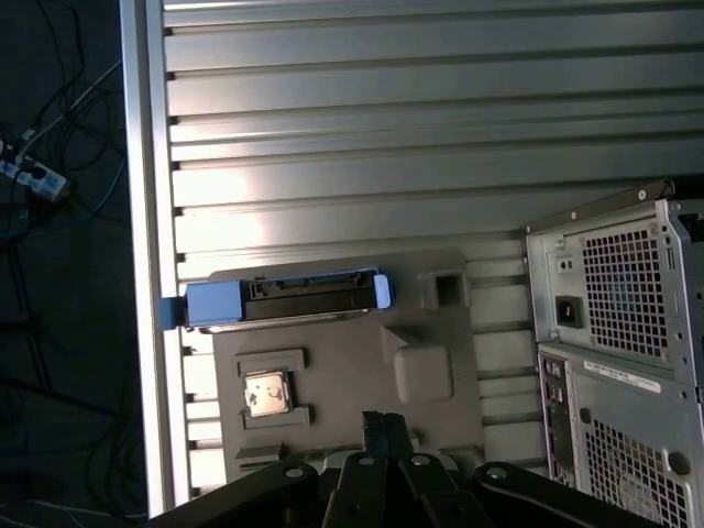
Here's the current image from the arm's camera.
Input: For a two-finger grasp, how wide is the small square processor chip?
Output: 3.6 cm
Input: In the actual world, the small square processor chip at [265, 394] is how far from the rounded grey block at [424, 375]?
Output: 16.9 cm
Input: Depth-wise, the small square processor chip or the disk: which comes first?
Output: the disk
Input: Of the two, the rounded grey block and the grey fixture plate, which is closest to the camera?
Output: the rounded grey block
